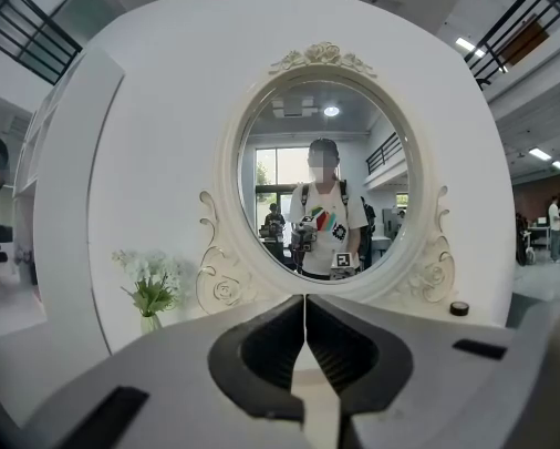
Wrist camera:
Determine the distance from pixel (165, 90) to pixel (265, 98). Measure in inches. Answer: 15.7 inches
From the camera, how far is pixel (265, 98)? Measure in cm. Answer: 38.1 centimeters
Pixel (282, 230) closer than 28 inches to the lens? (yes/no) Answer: yes
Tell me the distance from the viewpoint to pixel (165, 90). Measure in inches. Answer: 17.1 inches
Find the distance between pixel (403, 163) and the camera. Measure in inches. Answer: 13.7 inches
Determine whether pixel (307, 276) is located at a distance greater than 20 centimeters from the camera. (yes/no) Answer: yes
